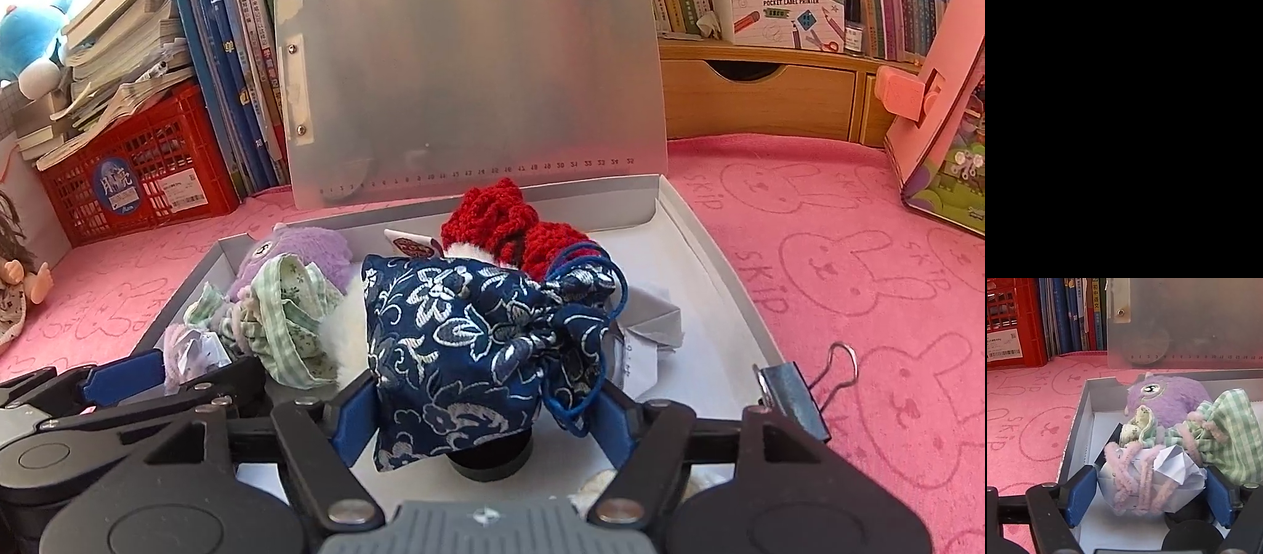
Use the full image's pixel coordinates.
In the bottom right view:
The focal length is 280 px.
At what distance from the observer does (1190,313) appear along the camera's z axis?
331mm

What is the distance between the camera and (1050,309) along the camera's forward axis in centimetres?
35.9

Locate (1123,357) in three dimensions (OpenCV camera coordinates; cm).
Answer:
(-0.2, -7.3, 35.0)

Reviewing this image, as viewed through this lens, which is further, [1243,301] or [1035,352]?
[1035,352]

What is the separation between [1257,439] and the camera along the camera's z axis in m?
0.15

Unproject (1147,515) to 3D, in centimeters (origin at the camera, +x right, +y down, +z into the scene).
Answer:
(1.3, 5.9, 16.2)

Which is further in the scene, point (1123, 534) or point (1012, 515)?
point (1123, 534)

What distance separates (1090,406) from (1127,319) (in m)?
0.14

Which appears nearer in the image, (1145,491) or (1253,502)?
(1253,502)

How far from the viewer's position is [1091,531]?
156mm

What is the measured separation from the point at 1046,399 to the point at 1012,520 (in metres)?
0.22

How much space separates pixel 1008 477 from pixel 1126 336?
0.22 meters

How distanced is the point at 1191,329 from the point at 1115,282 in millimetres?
113

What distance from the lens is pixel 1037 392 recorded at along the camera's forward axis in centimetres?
31.4

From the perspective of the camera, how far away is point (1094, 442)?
0.22m

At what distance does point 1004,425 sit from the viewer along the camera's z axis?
263 millimetres

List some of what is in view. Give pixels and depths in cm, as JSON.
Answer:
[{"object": "open grey box", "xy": [1075, 433], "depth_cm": 19.5}]

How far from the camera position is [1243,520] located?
7.5 cm
